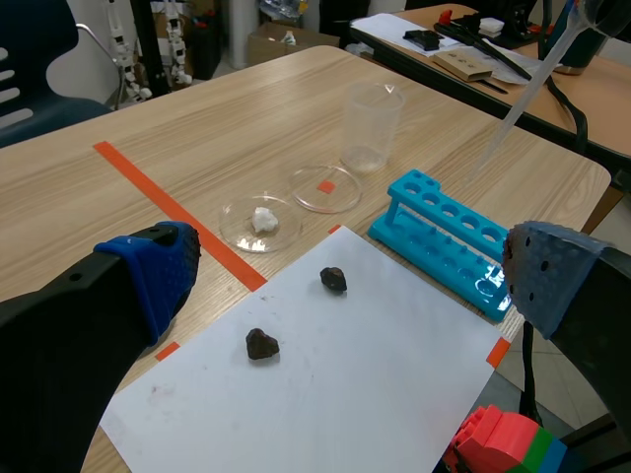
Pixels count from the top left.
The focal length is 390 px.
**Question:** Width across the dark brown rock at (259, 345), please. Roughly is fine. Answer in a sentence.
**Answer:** Measured across, the dark brown rock at (259, 345) comes to 25 millimeters.

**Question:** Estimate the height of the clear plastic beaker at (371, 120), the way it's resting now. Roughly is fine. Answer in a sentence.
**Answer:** In this pose, the height of the clear plastic beaker at (371, 120) is 95 millimeters.

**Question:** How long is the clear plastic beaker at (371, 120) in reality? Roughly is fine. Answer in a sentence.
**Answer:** The true length of the clear plastic beaker at (371, 120), not its pixel size, is 114 millimeters.

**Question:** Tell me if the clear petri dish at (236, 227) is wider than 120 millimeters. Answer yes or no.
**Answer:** No

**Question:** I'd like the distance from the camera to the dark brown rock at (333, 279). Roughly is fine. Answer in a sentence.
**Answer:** From the viewpoint of this photo, the dark brown rock at (333, 279) is 377 millimeters away.

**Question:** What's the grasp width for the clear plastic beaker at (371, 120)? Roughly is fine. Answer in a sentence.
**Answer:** The clear plastic beaker at (371, 120) is approximately 69 millimeters in width.

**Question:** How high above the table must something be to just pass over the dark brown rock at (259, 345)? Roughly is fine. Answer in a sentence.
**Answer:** The top of the dark brown rock at (259, 345) is 19 millimeters above the table.

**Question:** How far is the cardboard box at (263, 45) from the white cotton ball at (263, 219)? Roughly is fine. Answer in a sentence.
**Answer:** The segment joining the cardboard box at (263, 45) and the white cotton ball at (263, 219) has a length of 2021 millimeters.

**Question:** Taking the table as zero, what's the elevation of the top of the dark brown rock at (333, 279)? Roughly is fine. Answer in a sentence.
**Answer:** The top of the dark brown rock at (333, 279) is 19 millimeters above the table.

